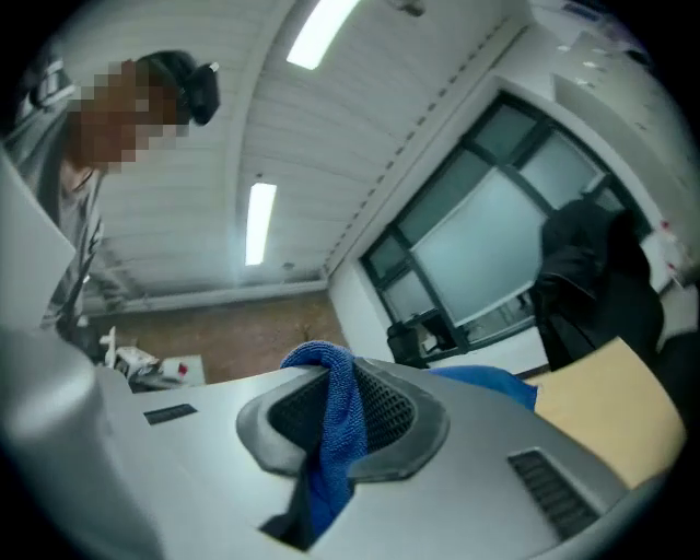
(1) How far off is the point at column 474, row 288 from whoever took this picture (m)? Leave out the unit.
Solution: 1.77
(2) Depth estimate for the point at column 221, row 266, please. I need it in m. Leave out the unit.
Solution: 2.39
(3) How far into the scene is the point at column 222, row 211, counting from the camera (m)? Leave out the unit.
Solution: 1.64
